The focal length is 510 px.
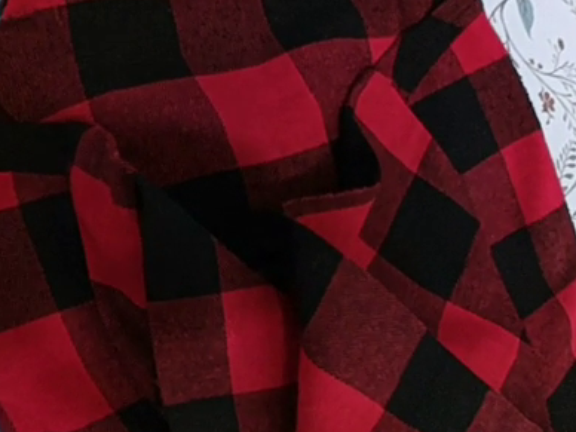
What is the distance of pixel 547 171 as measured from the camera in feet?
0.700

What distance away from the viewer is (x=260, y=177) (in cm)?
17.3

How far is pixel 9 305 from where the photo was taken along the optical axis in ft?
0.476

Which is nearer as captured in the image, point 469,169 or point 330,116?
point 330,116

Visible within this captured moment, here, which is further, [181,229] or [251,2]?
[251,2]

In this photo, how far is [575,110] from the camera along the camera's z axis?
0.862 ft

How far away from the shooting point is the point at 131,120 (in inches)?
6.20

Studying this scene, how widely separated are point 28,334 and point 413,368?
122 mm

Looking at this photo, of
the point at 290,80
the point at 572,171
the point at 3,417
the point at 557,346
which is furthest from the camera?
the point at 572,171

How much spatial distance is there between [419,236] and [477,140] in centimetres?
5.3

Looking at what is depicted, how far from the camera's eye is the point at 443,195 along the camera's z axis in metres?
0.209

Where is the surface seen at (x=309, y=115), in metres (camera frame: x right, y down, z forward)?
(0.008, -0.037, 0.183)

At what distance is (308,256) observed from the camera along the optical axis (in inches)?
5.45

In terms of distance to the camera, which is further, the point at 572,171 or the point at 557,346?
the point at 572,171

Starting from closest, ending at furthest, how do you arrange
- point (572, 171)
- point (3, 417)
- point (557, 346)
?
point (3, 417) → point (557, 346) → point (572, 171)

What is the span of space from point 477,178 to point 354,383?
0.119 metres

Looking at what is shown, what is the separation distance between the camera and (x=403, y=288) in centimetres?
19.8

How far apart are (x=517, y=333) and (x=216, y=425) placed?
136mm

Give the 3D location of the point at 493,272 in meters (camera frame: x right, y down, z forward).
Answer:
(0.091, 0.026, 0.211)

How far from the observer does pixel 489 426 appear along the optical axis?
16.1 cm

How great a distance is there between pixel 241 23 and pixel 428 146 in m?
0.094

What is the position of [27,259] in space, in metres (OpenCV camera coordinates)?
(-0.085, 0.014, 0.150)

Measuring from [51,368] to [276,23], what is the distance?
15.1 cm
